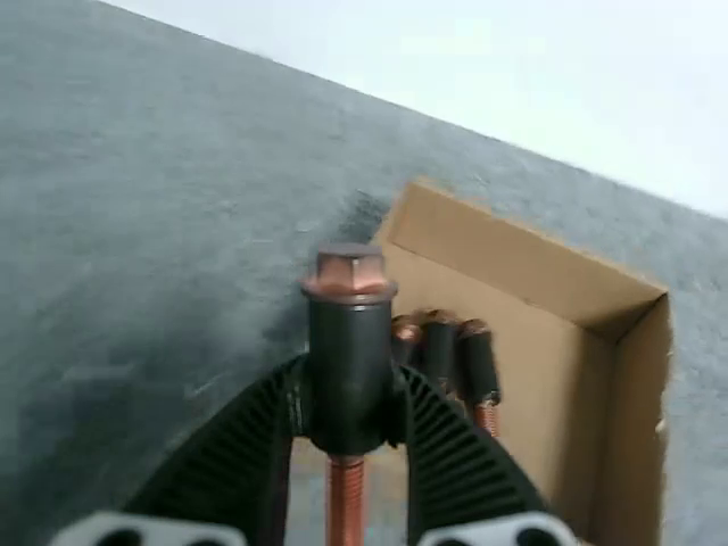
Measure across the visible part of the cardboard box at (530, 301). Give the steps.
Actual size ≈ 16.3 cm
Edge pixels: (445, 194), (663, 466)
Size in the image = √((663 − 445)² + (466 − 194)²) = 349 px
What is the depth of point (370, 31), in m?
0.383
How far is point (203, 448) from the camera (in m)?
0.090
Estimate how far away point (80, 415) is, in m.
0.224
